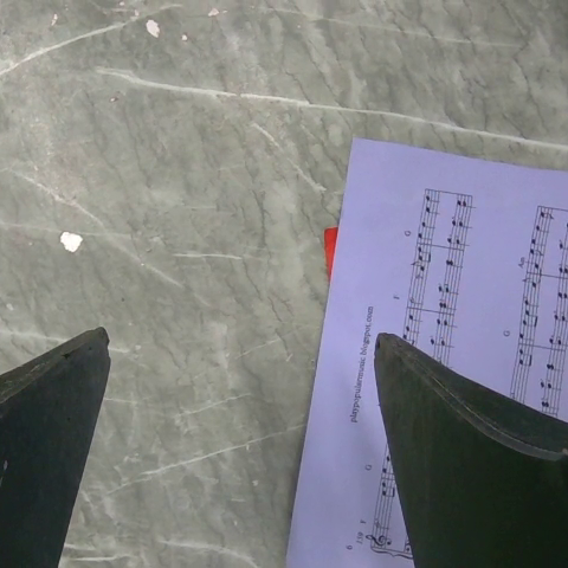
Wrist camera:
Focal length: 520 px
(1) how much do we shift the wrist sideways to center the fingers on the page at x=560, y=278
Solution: Right by 14.5 centimeters.
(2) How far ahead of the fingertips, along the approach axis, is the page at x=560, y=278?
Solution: 7.2 centimeters.
